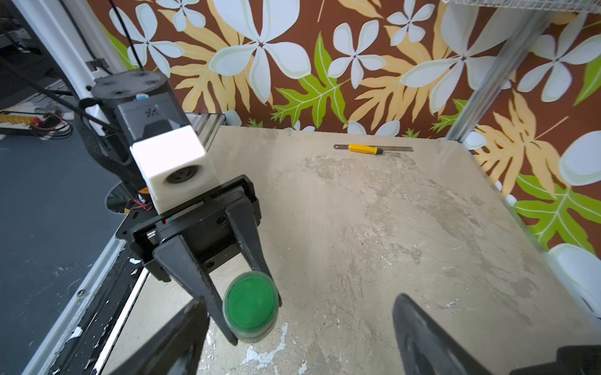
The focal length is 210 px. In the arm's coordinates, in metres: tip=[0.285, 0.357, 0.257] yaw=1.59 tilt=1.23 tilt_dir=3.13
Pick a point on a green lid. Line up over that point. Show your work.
Green lid: at (251, 294)
Spot straight below the gripper: (283, 369)
Error right in the image ≈ -0.027 m
Error up in the image ≈ 0.016 m
Image right, in the arm's axes = (cos(yaw), sin(yaw)) = (cos(1.59), sin(1.59)) = (-0.019, 1.000)
Image up, in the arm's axes = (-sin(yaw), cos(yaw)) = (-1.000, -0.019)
Move = error right × image right + error up × image up = -0.027 × (-0.019, 1.000) + 0.016 × (-1.000, -0.019) = (-0.015, -0.027) m
Target = tip + move = (0.285, 0.357) + (-0.015, -0.027) = (0.270, 0.330) m
Distance to move = √((-0.015)² + (-0.027)²) = 0.031 m
Lined up before moving (within 0.02 m)? 0.031 ≥ 0.02, so no
